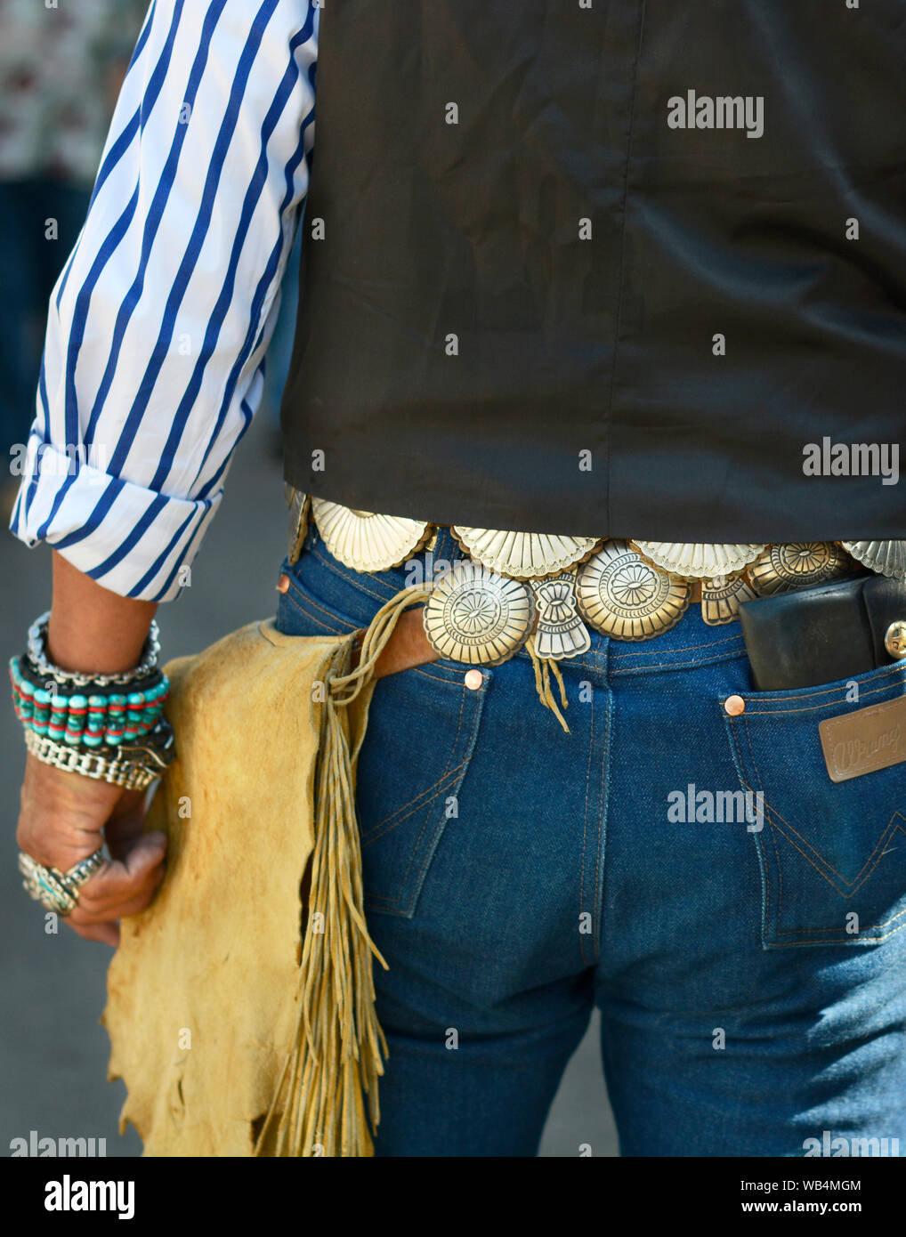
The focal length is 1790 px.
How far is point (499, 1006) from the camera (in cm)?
106.3
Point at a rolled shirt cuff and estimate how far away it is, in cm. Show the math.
Location: (109, 522)
Opposite edges: (12, 470), (190, 561)
Span in pixels = √((190 − 12)² + (561 − 470)²) = 200 px
True span ≈ 11.5 cm
Distance from the camera = focal length × true span / span in pixels = 1790 × 11.5 / 200 = 102.9 cm
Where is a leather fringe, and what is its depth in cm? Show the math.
Location: (335, 941)
Opposite edges: (319, 1154), (384, 605)
Span in pixels = √((384 − 319)² + (1154 − 605)²) = 553 px
True span ≈ 32.5 cm
Distance from the camera = focal length × true span / span in pixels = 1790 × 32.5 / 553 = 105.2 cm
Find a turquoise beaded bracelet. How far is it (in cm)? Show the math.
Location: (87, 709)
Opposite edges: (12, 701), (160, 715)
Span in pixels = √((160 − 12)² + (715 − 701)²) = 149 px
True span ≈ 9.0 cm
Distance from the camera = focal length × true span / span in pixels = 1790 × 9.0 / 149 = 108.1 cm
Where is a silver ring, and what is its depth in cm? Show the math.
Location: (59, 881)
Opposite edges: (22, 885), (101, 866)
Span in pixels = √((101 − 22)² + (885 − 866)²) = 81 px
True span ≈ 5.1 cm
Distance from the camera = focal length × true span / span in pixels = 1790 × 5.1 / 81 = 112.7 cm
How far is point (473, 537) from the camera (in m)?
1.001
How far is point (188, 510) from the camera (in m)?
1.042
